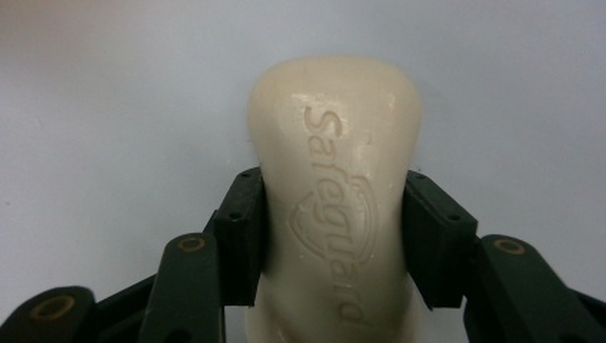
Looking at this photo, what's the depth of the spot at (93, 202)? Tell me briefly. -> Estimated at 4.3 in.
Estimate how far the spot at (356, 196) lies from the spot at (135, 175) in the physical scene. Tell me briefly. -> Around 3.2 in, point to point.
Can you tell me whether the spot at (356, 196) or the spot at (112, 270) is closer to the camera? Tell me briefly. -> The spot at (356, 196) is in front.
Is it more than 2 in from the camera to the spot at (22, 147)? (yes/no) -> Yes.
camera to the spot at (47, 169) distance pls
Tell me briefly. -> 4.3 in, roughly.
